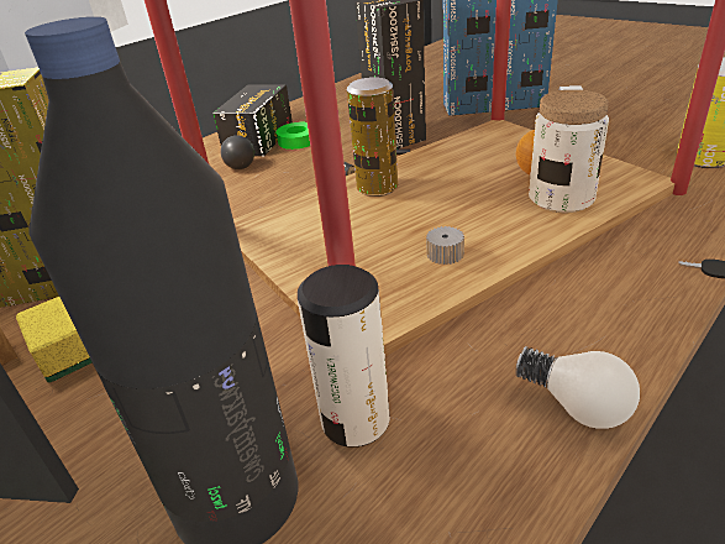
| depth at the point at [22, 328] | 20.2 inches |
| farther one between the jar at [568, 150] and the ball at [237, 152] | the ball |
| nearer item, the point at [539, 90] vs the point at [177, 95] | the point at [177, 95] |
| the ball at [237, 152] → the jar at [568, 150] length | 17.7 inches |
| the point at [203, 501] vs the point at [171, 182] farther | the point at [203, 501] |
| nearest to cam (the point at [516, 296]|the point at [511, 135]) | the point at [516, 296] |
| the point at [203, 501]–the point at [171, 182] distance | 7.6 inches |
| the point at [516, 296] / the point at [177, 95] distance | 15.6 inches |
